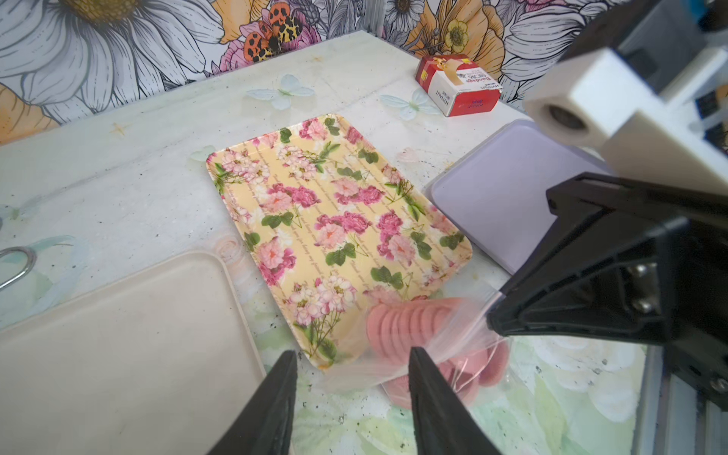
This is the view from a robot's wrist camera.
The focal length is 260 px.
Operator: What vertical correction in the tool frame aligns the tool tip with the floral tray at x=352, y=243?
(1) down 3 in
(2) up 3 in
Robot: (1) down 3 in
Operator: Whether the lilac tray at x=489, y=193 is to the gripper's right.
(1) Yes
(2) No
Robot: (1) Yes
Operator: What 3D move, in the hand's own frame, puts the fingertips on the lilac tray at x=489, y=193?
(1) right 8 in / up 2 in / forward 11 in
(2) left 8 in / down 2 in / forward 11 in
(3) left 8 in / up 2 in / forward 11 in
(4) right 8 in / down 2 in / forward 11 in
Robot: (4) right 8 in / down 2 in / forward 11 in
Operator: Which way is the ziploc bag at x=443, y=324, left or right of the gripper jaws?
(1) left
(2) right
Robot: (2) right
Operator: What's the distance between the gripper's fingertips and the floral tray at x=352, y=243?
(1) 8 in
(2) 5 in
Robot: (1) 8 in
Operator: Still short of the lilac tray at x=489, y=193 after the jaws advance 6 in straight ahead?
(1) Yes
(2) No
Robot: (1) Yes
